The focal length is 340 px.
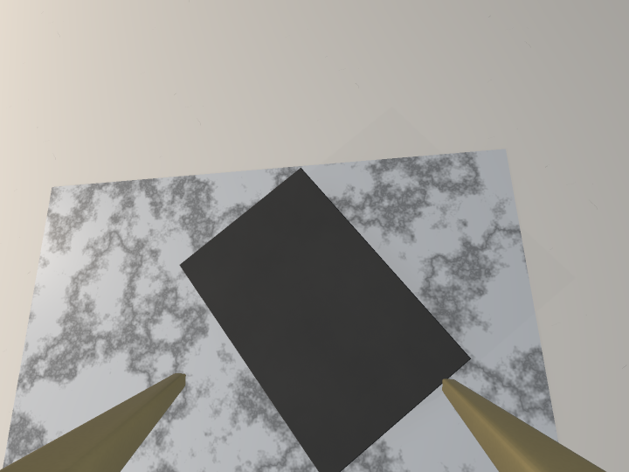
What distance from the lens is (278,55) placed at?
16.73 inches

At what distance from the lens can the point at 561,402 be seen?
0.30m

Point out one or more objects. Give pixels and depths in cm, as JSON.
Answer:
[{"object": "box", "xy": [321, 322], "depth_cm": 27.4}]

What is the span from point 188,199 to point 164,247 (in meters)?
0.06

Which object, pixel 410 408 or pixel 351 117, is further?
pixel 351 117

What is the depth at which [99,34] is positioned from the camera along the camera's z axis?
1.555 feet

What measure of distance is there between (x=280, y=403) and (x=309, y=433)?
0.03 m

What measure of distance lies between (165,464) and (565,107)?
53.7 cm

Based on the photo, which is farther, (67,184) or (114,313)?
(67,184)

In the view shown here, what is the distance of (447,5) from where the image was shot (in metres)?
0.41

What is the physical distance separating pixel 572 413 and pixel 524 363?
52 millimetres

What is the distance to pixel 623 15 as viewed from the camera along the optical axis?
376 mm

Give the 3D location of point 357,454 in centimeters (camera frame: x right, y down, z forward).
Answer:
(3.1, 15.7, 24.8)

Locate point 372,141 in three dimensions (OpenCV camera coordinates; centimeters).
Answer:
(6.4, -10.5, 38.0)

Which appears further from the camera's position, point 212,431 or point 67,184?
point 67,184

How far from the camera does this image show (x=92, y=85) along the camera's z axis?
1.488 feet

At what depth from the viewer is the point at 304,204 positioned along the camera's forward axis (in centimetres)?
30.0

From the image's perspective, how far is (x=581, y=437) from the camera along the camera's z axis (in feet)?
0.95
